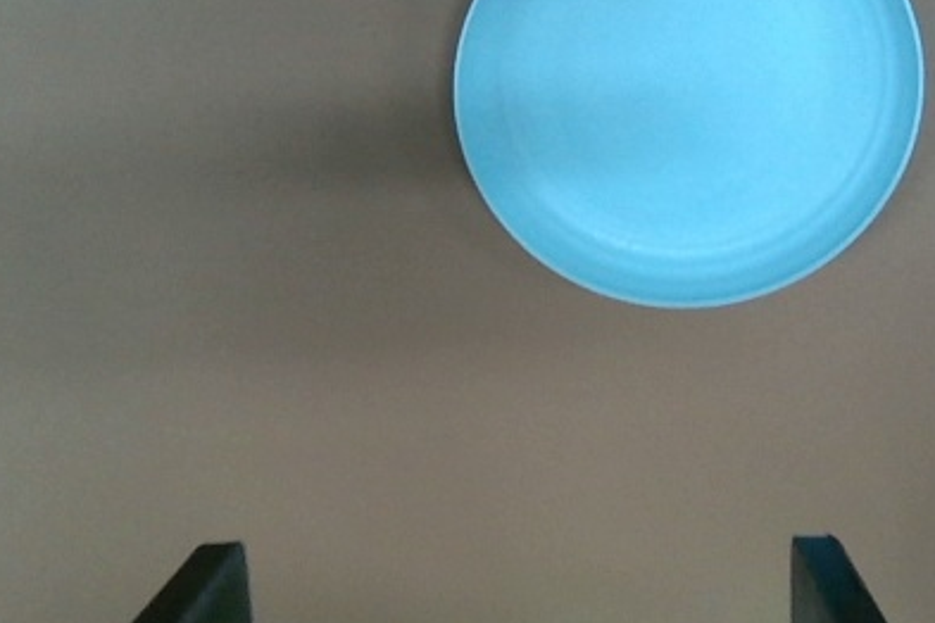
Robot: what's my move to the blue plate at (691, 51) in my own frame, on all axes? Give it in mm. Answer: right: 60; up: 103; forward: 251
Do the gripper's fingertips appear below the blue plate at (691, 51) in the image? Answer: yes
